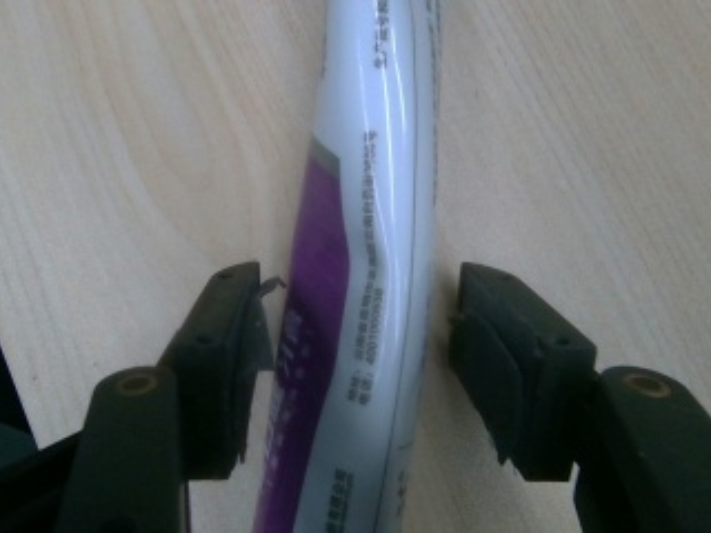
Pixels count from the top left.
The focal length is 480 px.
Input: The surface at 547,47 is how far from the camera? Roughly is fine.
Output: It's about 12 cm away.
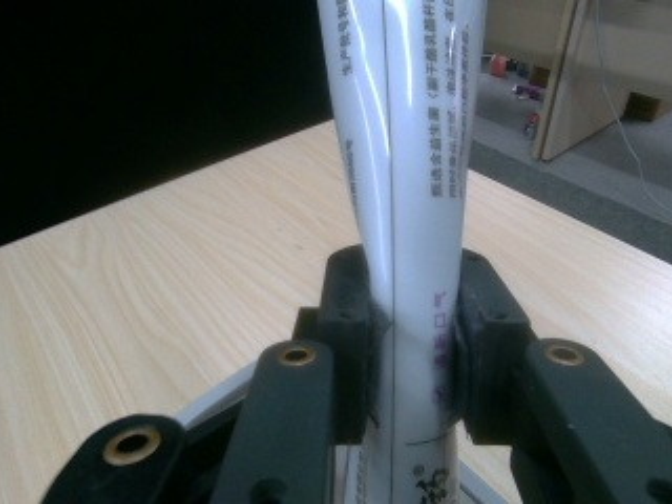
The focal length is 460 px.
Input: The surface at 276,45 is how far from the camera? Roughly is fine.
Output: It's about 62 cm away.
